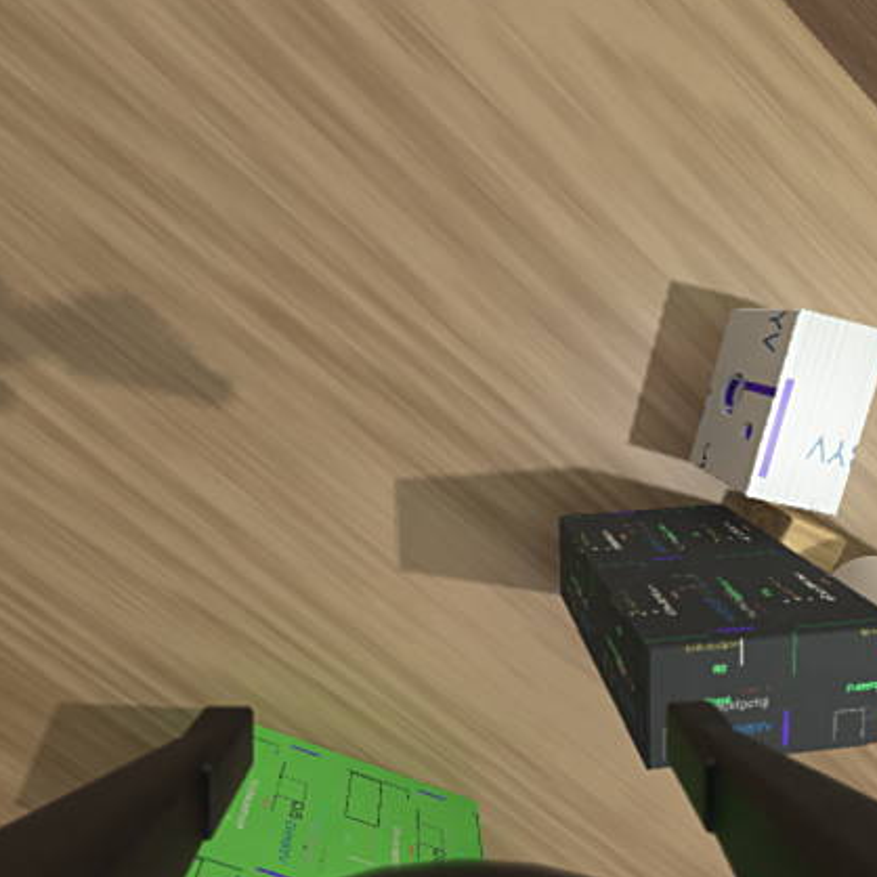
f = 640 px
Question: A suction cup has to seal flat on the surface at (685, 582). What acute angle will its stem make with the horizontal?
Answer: around 0°

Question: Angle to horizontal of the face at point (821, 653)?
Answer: around 0°

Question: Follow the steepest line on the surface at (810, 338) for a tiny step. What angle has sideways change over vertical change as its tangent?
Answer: around 90°

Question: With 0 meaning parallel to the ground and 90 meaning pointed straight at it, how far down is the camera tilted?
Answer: around 78°

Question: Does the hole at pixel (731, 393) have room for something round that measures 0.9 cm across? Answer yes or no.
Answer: yes

